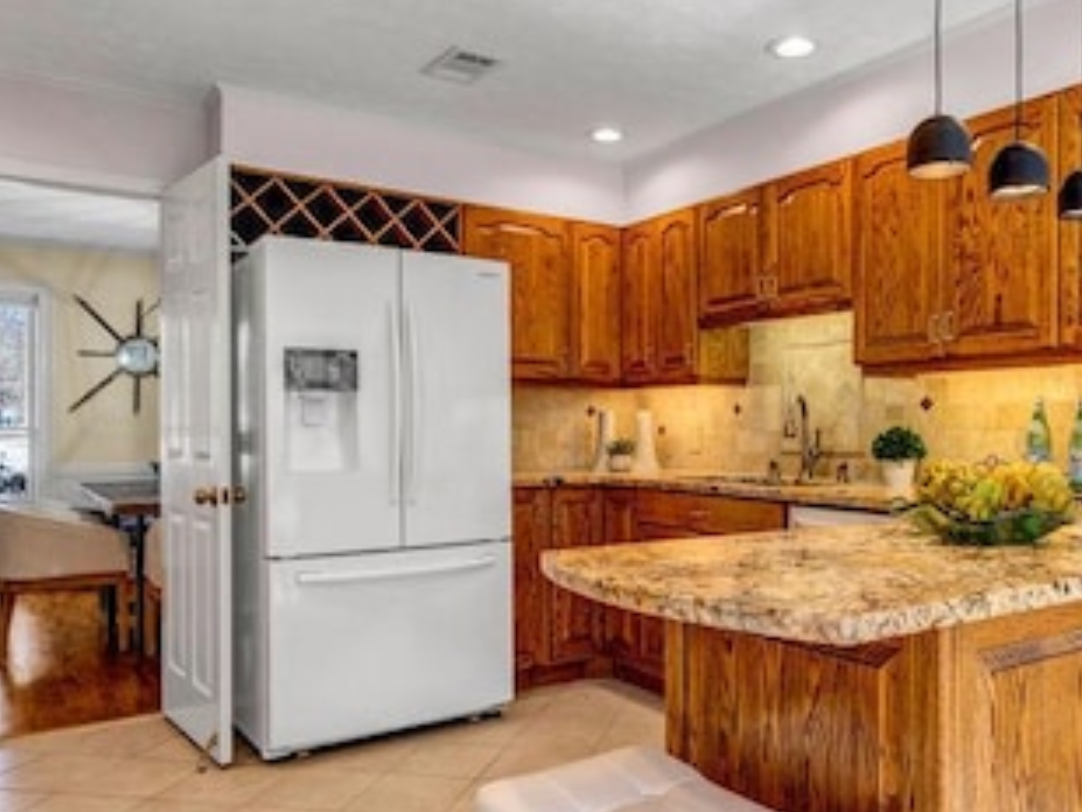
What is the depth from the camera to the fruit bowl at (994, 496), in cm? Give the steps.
Edge pixels: (912, 501), (1077, 501)
Physical size parallel to the image plane ≈ 29.7 cm
Apparent size = 1077 − 912 = 165 px
Focal length ≈ 970 px
Depth = focal length × physical size ÷ apparent size = 970 × 29.7 ÷ 165 = 174.6 cm
